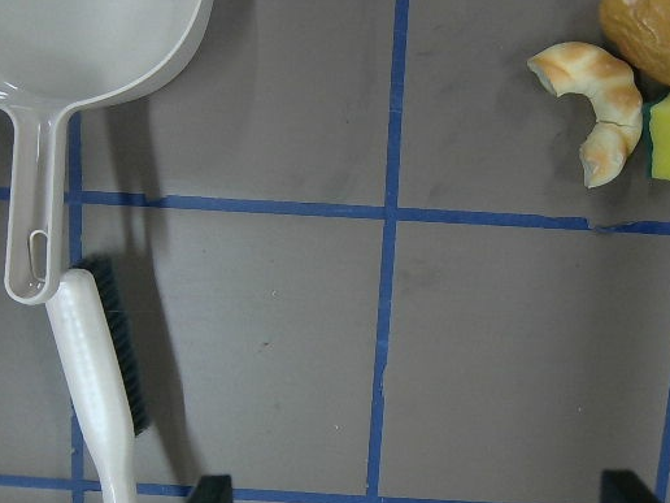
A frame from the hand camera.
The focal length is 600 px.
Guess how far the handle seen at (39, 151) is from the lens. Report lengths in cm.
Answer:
39.3 cm.
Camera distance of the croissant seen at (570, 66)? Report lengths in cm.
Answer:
42.1 cm.
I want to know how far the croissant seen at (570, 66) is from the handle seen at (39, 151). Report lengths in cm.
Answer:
36.3 cm.
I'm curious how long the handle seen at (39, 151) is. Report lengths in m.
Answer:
0.128 m.
